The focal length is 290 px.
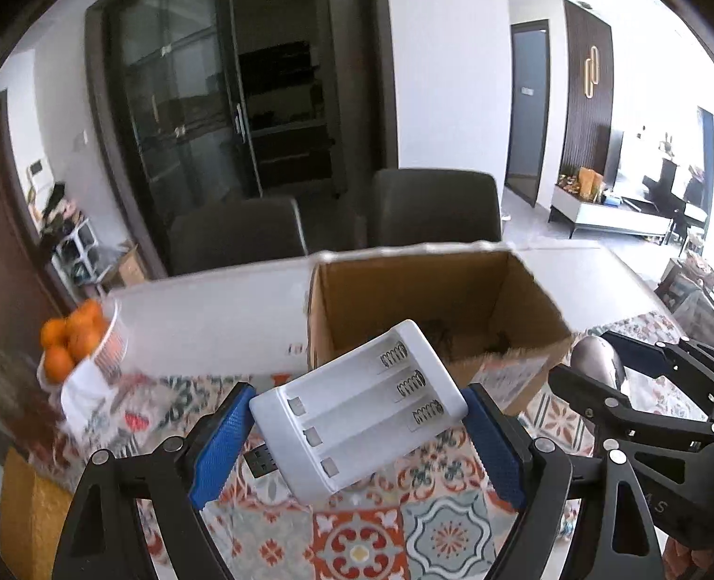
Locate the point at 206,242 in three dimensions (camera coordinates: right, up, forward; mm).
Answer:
(-376, 123, 647)

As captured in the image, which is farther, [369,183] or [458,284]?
[369,183]

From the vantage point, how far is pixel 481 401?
0.306 ft

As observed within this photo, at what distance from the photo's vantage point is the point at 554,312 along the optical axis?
234 mm

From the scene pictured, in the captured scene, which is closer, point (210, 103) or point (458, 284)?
point (458, 284)

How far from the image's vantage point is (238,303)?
20.43 inches

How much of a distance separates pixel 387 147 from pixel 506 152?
656 millimetres

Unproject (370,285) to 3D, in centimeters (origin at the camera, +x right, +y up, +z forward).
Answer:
(1.6, 0.5, 33.4)

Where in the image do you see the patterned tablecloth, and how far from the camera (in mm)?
(362, 549), 201 mm

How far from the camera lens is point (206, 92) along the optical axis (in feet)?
3.42

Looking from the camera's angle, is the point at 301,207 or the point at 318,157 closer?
the point at 301,207

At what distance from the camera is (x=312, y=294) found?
273 mm

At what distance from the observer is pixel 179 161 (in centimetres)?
125.2

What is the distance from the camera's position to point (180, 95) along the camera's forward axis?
1021 mm

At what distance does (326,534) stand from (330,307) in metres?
0.27

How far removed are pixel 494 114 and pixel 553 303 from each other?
1364mm

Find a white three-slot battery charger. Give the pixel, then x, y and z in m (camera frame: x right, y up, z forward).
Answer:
[359,413], at (0.001, -0.048, 0.105)

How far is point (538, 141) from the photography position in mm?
2856

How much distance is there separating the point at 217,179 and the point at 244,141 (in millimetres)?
278
